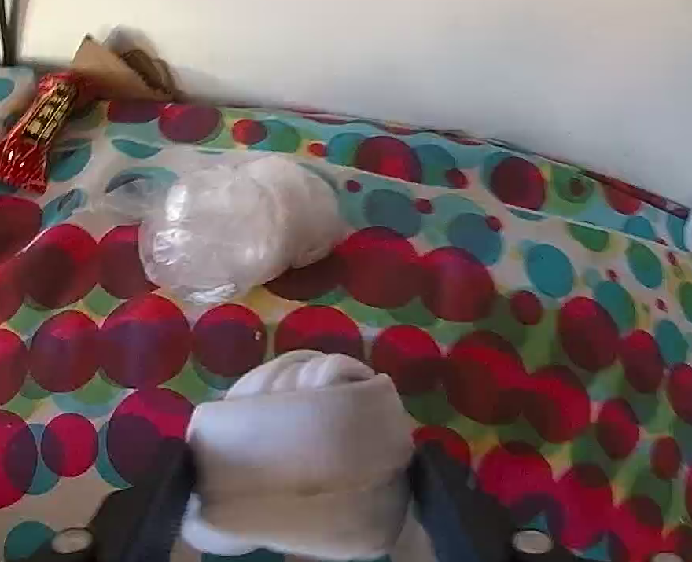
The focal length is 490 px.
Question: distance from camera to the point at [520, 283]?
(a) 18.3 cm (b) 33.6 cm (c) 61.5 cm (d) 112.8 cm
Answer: (a) 18.3 cm

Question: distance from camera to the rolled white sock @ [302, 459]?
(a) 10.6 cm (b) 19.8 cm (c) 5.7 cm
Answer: (a) 10.6 cm

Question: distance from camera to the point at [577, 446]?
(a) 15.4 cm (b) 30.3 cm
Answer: (a) 15.4 cm

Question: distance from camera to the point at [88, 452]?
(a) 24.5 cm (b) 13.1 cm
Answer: (b) 13.1 cm

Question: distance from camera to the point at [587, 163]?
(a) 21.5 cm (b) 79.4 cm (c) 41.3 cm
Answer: (a) 21.5 cm

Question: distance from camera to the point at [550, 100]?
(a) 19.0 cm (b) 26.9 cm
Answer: (a) 19.0 cm

